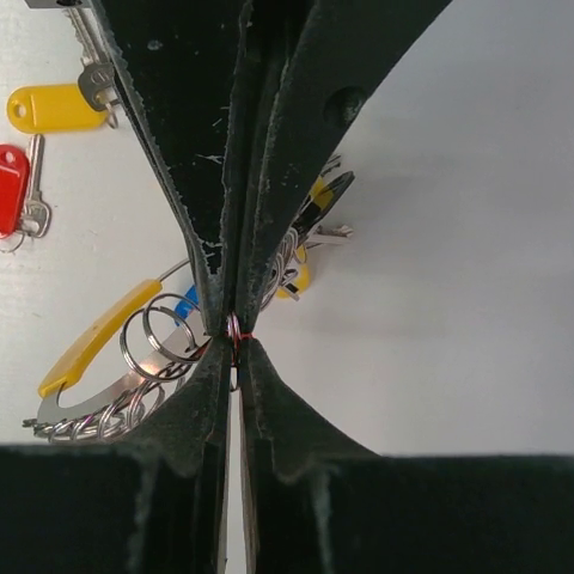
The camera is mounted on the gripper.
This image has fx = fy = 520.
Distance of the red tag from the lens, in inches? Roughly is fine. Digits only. 10
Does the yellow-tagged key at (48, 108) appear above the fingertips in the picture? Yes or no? yes
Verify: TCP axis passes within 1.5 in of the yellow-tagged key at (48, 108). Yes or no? no
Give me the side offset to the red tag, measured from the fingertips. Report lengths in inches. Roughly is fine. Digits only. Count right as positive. -5
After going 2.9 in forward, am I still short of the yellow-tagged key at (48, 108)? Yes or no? yes
